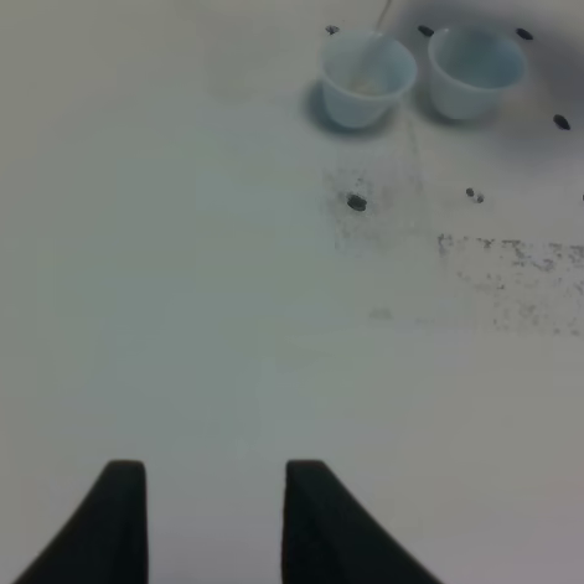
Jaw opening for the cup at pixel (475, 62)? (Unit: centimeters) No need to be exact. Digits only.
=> 5
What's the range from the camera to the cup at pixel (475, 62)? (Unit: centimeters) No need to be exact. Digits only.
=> 47
